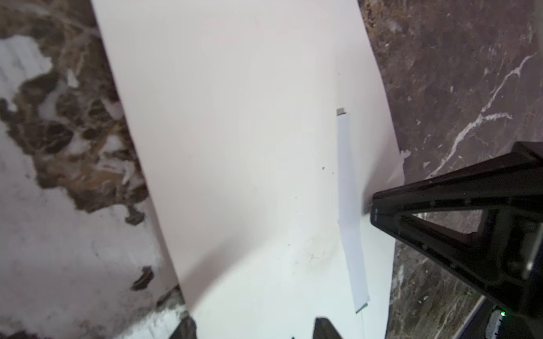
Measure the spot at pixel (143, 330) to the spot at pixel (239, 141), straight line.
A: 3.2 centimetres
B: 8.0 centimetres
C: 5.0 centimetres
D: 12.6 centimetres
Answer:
B
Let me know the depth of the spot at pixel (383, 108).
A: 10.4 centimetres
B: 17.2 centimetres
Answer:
B
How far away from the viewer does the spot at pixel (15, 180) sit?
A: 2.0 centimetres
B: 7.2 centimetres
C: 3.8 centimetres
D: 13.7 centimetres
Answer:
B
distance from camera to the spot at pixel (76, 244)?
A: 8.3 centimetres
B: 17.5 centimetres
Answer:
A
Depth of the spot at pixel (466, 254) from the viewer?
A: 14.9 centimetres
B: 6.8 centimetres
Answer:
A
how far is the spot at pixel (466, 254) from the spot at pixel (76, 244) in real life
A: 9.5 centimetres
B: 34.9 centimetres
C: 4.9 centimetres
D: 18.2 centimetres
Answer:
D
